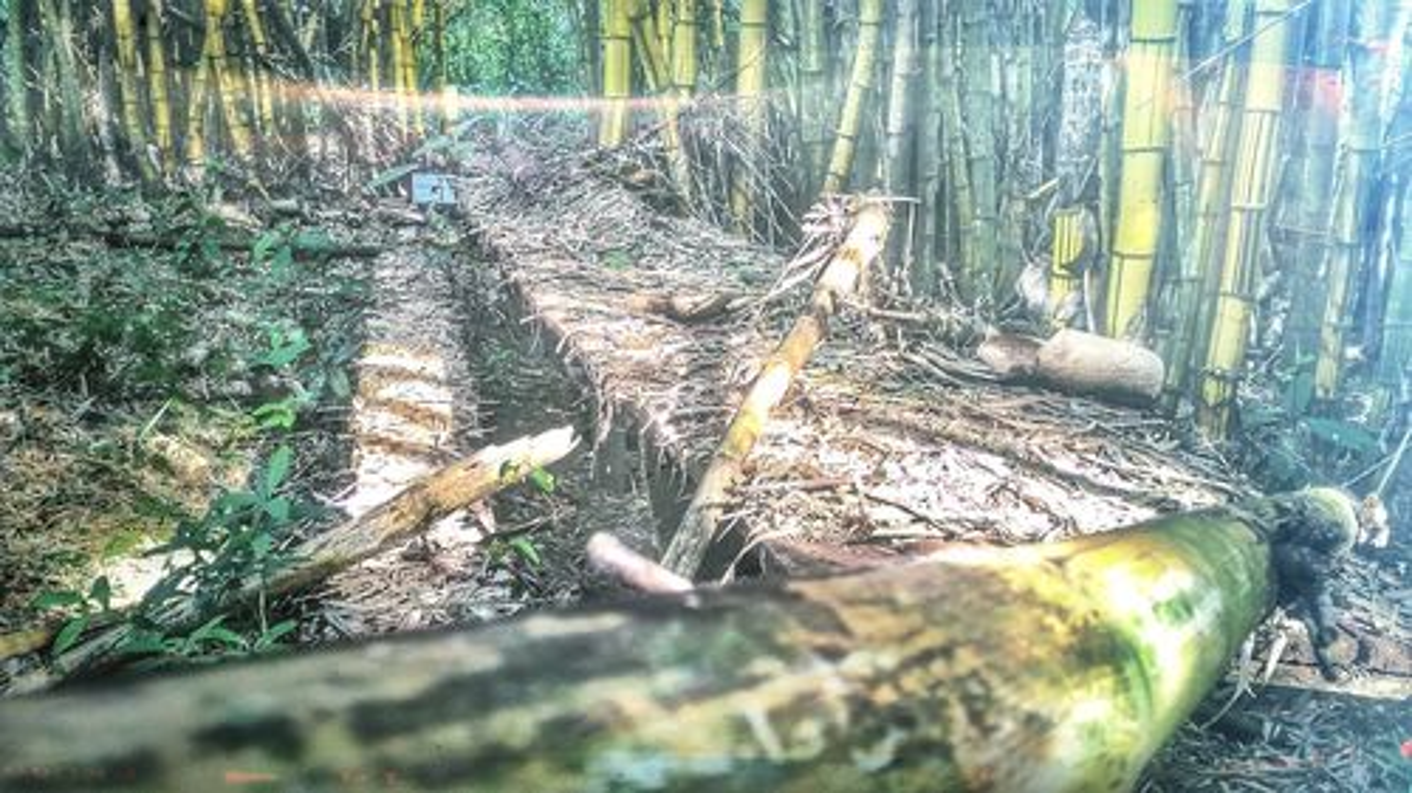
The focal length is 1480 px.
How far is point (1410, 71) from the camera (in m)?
3.865
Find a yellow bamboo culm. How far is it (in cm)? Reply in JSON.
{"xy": [1066, 261], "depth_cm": 473.3}
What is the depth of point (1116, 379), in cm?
430.6
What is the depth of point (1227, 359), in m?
4.144
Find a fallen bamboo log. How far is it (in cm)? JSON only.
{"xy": [772, 390], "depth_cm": 385.5}
